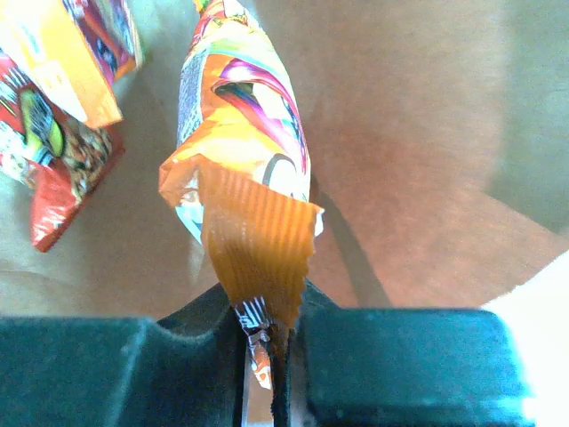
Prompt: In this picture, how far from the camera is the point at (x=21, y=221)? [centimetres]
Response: It's about 20.5 centimetres away.

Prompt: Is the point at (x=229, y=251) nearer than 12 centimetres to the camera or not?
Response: yep

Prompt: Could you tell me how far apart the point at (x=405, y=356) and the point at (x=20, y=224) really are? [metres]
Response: Approximately 0.241 metres.

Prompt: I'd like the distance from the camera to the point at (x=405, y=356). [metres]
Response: 0.032 metres from the camera.

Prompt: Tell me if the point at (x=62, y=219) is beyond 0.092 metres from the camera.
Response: yep

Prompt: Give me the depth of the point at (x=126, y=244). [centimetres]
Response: Looks like 23.3 centimetres.

